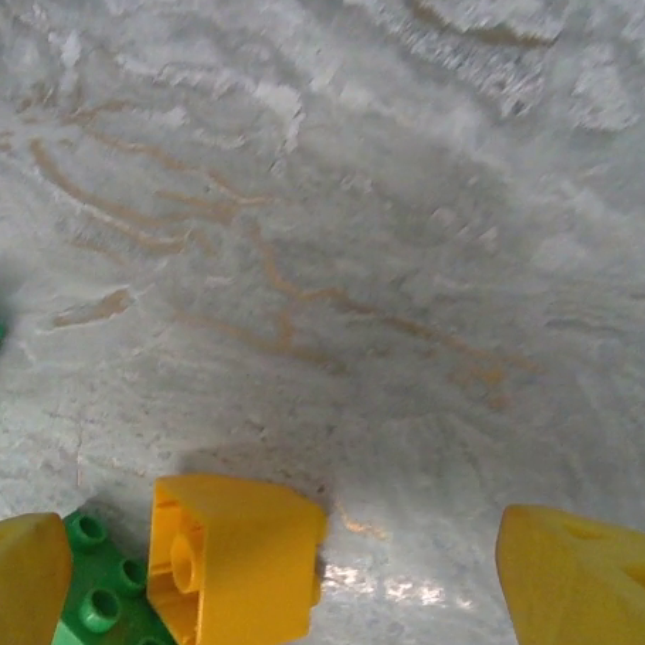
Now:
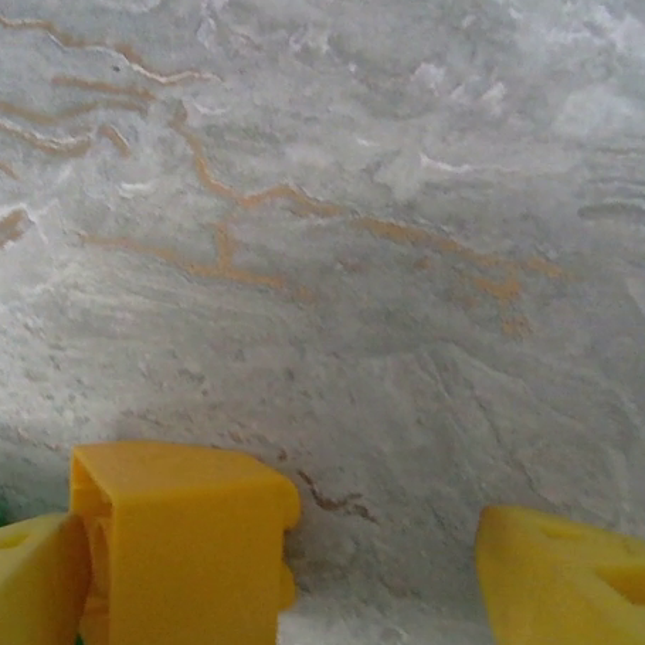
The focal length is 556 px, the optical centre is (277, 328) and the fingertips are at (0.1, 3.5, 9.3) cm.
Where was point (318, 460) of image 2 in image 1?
[348, 493]
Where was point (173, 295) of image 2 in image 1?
[243, 364]
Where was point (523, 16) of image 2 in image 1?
[513, 181]
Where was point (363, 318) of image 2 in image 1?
[387, 390]
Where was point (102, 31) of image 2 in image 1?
[198, 160]
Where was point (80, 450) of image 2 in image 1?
[166, 479]
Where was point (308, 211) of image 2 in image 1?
[349, 309]
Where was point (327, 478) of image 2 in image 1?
[353, 507]
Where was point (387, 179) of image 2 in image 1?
[409, 290]
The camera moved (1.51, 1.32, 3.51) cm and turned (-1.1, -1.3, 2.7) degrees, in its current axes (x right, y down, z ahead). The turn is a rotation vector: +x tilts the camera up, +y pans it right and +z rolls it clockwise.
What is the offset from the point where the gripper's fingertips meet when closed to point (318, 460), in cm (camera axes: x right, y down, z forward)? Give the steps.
Match in image 1: (348, 493)
Lens distortion: small
With the camera's turn undone = (348, 493) rotated by (1.1, 1.3, -2.7) degrees = (368, 478)
Disparity in x = 368 - 318 = 50 px
Pixels from centre = 368 - 277 = 91 px
Depth = (focal length * move right - pixels from centre * move ahead) / disparity = (556 * 1.51 - 91 * 3.51) / 50 = (839.56 - 319.41) / 50 = 520.15 / 50 = 10.4 cm
Right of the camera = (x - centre x) * depth / focal length = (318 - 277) * 10.4 / 556 = 0.8 cm
Down from the camera = (y - centre y) * depth / focal length = (460 - 328) * 10.4 / 556 = 2.5 cm
From the fingertips = (right, down, depth) - fingertips = (0.8, 2.5, 10.4) - (0.1, 3.5, 9.3) = (0.7, -1.0, 1.1) cm
Between the fingers? maybe
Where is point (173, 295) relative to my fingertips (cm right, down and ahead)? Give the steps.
Match in image 1: (243, 364)
Lens distortion: small
With the camera's turn undone = (243, 364) rotated by (1.1, 1.3, -2.7) degrees = (257, 355)
Disparity in x = 257 - 173 = 84 px
Pixels from centre = 257 - 277 = -20 px
Depth = (focal length * move right - pixels from centre * move ahead) / disparity = (556 * 1.51 - (-20) * 3.51) / 84 = (839.56 - (-70.2)) / 84 = 909.76 / 84 = 10.8 cm
Right of the camera = (x - centre x) * depth / focal length = (173 - 277) * 10.8 / 556 = -2.0 cm
Down from the camera = (y - centre y) * depth / focal length = (295 - 328) * 10.8 / 556 = -0.6 cm
From the fingertips = (right, down, depth) - fingertips = (-2.0, -0.6, 10.8) - (0.1, 3.5, 9.3) = (-2.1, -4.1, 1.5) cm
Between the fingers? no
